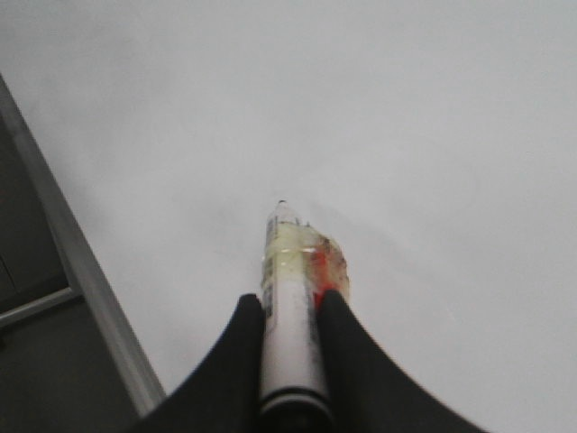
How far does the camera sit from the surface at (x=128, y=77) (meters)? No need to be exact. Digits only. 0.37
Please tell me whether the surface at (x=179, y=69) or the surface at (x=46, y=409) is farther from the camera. surface at (x=46, y=409)
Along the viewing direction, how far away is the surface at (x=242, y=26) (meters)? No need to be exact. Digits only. 0.31
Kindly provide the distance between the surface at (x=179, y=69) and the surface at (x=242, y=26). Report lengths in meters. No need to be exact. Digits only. 0.06
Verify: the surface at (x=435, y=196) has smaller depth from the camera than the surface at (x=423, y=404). Nope
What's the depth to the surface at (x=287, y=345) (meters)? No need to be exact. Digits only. 0.09
